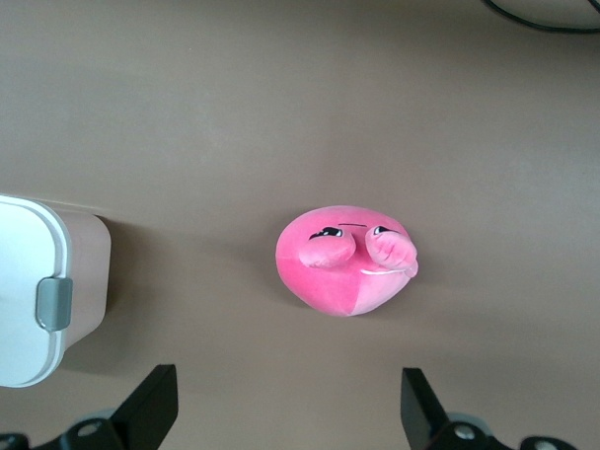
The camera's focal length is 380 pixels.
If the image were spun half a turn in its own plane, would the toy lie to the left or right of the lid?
left
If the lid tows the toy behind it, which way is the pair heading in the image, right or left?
left
